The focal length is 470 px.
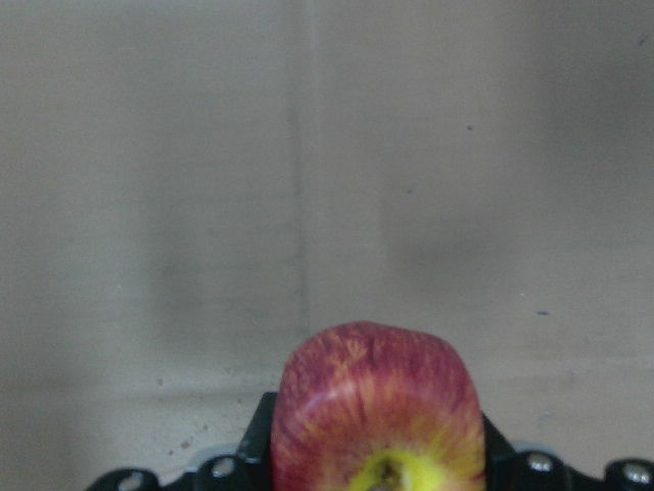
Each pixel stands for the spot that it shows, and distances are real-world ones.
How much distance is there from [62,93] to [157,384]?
17.0 cm

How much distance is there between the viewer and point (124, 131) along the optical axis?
26.1cm

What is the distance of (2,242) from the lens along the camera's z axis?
0.27m

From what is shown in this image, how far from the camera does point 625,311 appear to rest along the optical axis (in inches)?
10.25

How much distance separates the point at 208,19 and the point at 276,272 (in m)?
0.14

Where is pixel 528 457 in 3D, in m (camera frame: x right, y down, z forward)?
(0.045, 0.050, 0.109)

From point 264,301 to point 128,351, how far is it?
0.08 meters

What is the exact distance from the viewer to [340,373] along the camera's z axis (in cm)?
12.1

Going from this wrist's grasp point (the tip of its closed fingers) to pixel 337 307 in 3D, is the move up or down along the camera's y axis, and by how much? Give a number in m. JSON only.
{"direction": "up", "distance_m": 0.024}

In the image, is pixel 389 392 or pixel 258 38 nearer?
pixel 389 392

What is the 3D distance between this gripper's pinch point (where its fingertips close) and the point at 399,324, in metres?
0.11

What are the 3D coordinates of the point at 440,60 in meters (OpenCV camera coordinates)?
(0.058, -0.098, 0.256)

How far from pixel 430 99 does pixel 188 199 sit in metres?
0.14

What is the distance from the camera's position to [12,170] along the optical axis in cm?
26.4

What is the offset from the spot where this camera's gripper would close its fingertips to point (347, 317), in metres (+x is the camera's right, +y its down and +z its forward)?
(-0.003, -0.018, 0.104)

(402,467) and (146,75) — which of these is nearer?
(402,467)

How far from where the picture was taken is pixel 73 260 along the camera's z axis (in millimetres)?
265

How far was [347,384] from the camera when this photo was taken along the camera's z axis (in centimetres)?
11.8

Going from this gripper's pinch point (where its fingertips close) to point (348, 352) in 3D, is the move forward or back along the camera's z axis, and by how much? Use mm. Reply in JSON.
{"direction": "back", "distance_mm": 33}

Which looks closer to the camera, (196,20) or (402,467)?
(402,467)

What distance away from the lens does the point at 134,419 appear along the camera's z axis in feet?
0.88

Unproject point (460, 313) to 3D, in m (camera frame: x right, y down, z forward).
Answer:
(0.071, 0.039, 0.262)

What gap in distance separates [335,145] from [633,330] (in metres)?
0.19

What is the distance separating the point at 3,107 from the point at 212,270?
14.7 cm

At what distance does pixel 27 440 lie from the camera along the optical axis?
27.1 centimetres
